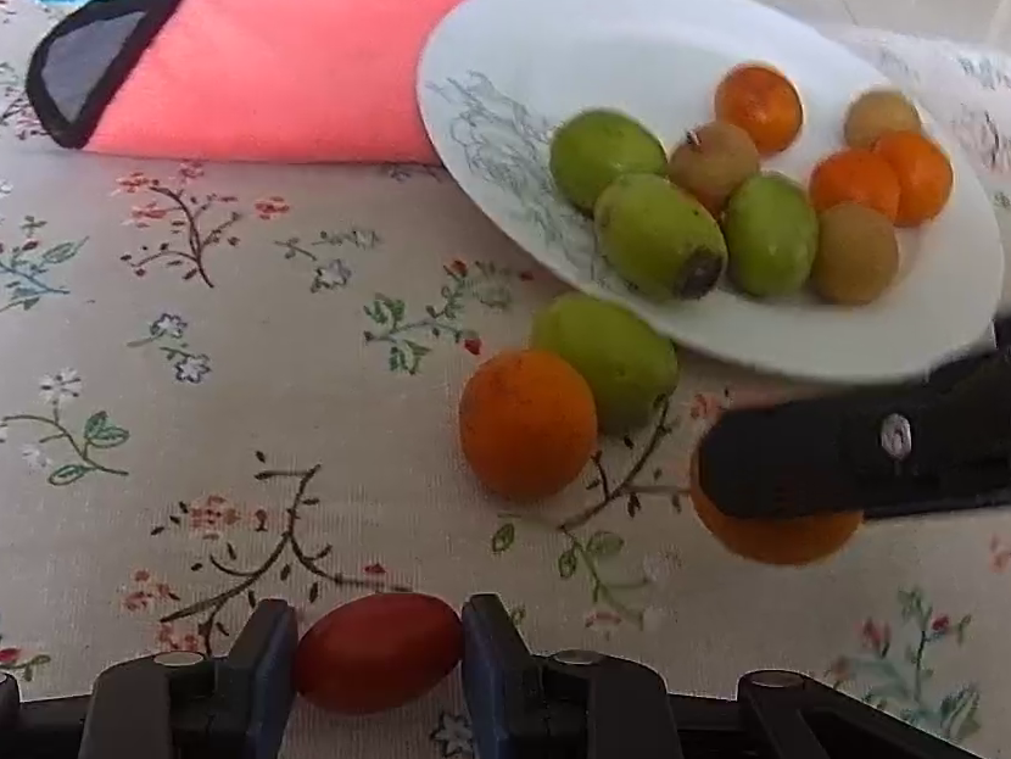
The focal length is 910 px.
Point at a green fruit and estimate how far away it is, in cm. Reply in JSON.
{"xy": [604, 342], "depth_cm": 19.8}
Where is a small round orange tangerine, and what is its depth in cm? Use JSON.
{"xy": [530, 430], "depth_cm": 18.3}
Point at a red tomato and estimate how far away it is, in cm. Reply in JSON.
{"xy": [381, 651], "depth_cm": 13.7}
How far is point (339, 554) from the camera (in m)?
0.188
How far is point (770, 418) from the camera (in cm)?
13.6
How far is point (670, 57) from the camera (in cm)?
31.3
